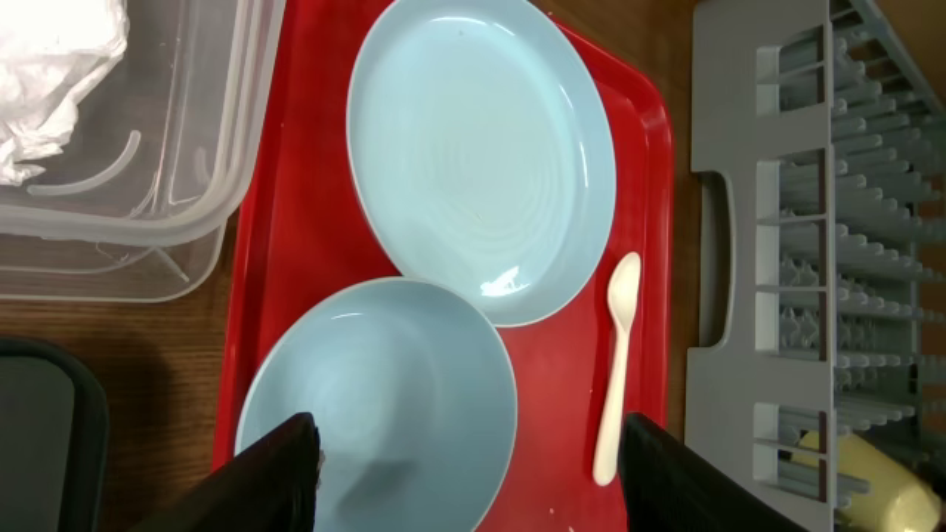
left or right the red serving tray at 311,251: left
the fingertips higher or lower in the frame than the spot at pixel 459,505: higher
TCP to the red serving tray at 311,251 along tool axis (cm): 12
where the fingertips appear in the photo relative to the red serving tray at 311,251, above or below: below
